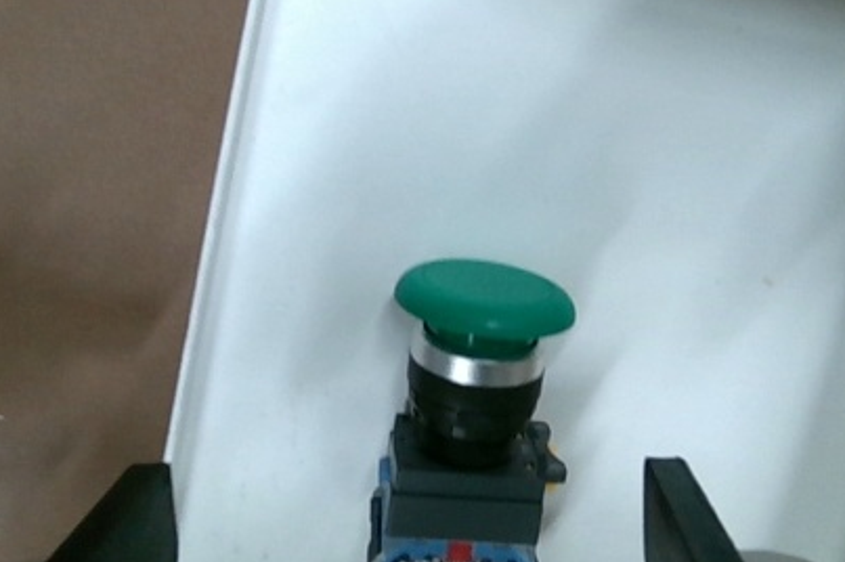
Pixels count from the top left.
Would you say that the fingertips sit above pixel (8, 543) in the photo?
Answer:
yes
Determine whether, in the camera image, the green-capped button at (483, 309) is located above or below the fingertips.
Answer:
above
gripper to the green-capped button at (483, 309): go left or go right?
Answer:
right
